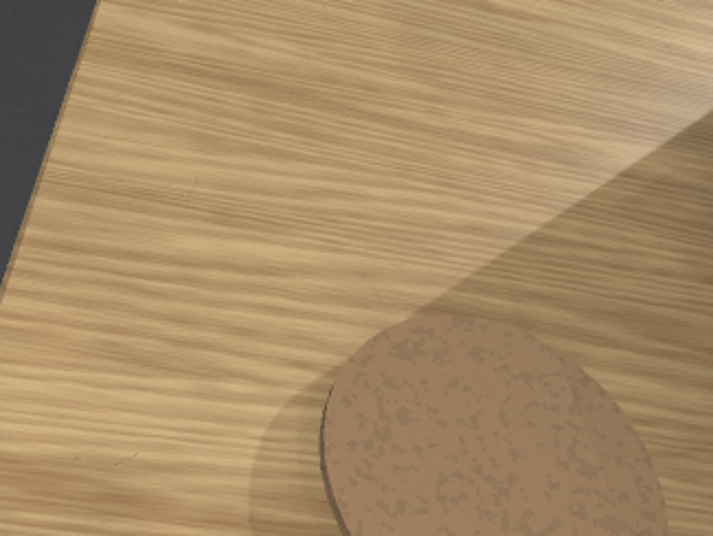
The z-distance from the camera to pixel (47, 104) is 56.9 inches.
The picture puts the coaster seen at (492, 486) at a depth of 6.5 inches.
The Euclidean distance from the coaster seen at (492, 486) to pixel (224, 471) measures 2.5 inches.
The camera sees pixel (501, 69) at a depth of 11.5 inches.
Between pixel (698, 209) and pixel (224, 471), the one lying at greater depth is pixel (698, 209).
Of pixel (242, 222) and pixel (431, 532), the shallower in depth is pixel (431, 532).
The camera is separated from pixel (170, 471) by 5.7 inches.
